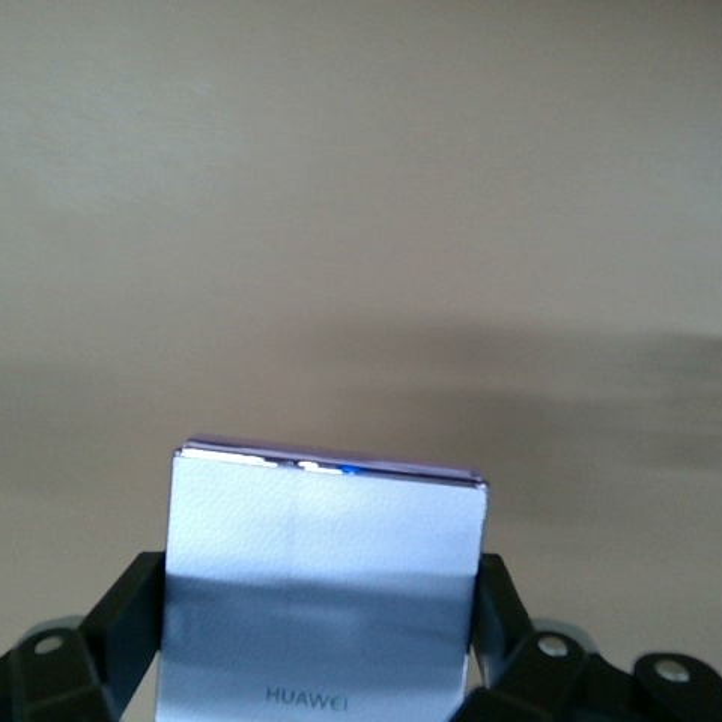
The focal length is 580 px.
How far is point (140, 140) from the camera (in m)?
0.379
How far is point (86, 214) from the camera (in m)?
0.387
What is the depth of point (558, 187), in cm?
39.6
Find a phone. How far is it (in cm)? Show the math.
Location: (321, 567)
Edge pixels: (165, 577), (471, 599)
Span in the image = √((471 − 165)² + (599 − 577)²) = 307 px
Physical span ≈ 7.2 cm
Distance from the camera = focal length × physical span / span in the image = 580 × 7.2 / 307 = 13.6 cm
